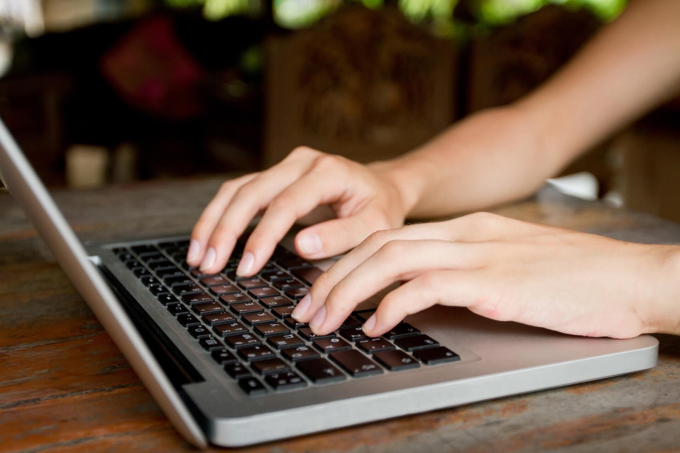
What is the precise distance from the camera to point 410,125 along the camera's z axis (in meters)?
2.50

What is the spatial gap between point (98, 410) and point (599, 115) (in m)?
0.84

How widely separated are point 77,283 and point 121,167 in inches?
123

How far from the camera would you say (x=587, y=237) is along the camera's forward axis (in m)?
0.57

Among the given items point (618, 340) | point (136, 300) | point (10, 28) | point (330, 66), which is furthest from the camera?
point (10, 28)

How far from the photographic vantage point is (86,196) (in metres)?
1.16

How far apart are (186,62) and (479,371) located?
12.2 feet

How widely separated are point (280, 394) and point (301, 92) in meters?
1.99

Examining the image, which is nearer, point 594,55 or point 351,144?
point 594,55

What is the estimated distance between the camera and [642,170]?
8.59 feet

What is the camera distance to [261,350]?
18.3 inches

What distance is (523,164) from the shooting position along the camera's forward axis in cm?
98

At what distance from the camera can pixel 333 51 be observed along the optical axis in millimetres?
2342

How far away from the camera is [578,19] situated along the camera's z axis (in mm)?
2416

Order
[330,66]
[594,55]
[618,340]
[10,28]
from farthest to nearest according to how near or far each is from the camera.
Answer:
[10,28] → [330,66] → [594,55] → [618,340]

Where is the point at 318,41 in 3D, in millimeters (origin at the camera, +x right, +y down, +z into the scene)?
(-72, -623, 2295)

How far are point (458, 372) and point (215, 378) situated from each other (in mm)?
153

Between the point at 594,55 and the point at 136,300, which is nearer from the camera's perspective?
the point at 136,300

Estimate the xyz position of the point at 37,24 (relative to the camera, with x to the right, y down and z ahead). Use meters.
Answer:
(-4.54, -3.02, 10.24)

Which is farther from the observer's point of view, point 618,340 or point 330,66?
point 330,66

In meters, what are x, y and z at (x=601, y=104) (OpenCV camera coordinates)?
(0.39, -0.18, 1.01)

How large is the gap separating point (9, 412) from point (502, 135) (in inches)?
29.1

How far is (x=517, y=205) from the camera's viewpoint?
103 cm
